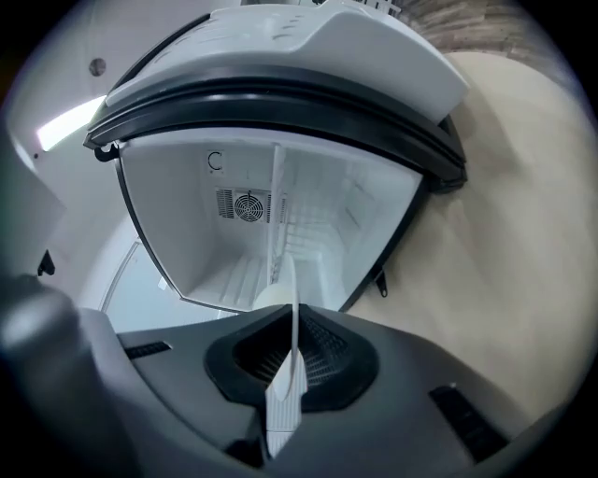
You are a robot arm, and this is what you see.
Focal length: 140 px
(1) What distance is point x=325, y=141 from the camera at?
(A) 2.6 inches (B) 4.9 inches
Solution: B
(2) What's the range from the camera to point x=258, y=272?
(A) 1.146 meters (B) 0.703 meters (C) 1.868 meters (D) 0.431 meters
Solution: D
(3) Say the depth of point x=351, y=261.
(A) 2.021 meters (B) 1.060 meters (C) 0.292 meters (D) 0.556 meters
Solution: C
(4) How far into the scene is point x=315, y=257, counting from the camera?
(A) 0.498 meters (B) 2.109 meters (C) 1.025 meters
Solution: A
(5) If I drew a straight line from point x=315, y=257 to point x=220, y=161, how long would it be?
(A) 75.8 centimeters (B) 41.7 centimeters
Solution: B
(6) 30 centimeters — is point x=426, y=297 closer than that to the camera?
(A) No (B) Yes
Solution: B
